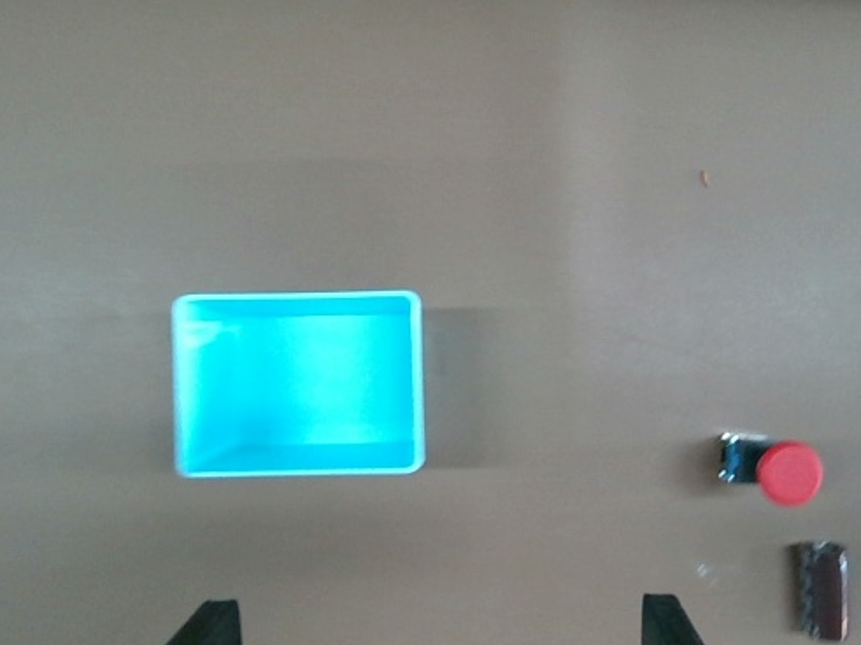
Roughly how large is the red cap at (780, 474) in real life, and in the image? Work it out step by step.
Real span ≈ 4.0 cm
Edge pixels: (758, 474), (823, 474)
Span in pixels = 823 - 758 = 65 px
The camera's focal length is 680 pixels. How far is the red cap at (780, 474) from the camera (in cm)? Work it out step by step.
Depth = focal length · real span / span in pixels = 680 · 4.0 / 65 = 41.8 cm
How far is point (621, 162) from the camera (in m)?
0.47
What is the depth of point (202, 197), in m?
0.47
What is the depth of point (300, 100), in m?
0.47
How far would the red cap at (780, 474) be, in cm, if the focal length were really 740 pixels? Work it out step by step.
Depth = focal length · real span / span in pixels = 740 · 4.0 / 65 = 45.5 cm
